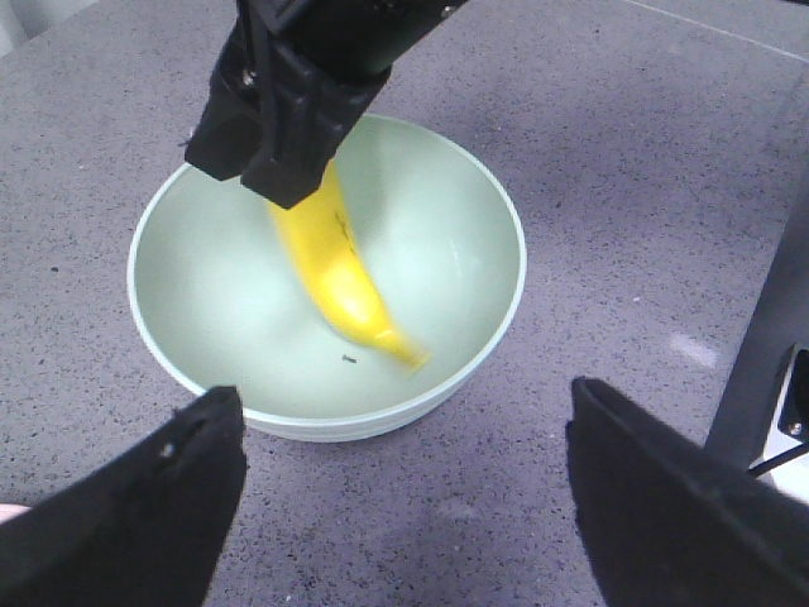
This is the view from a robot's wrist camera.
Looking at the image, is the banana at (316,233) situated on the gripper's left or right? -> left
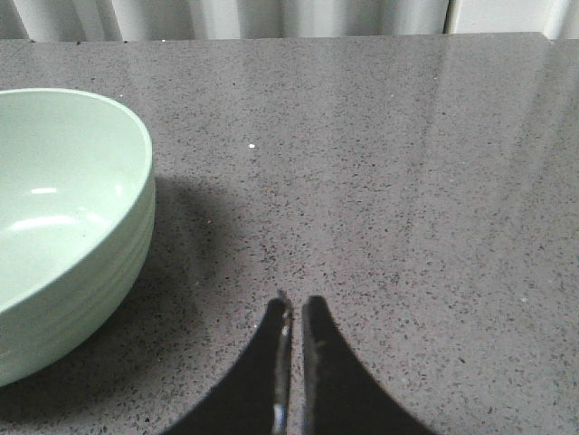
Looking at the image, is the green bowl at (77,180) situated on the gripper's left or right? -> left
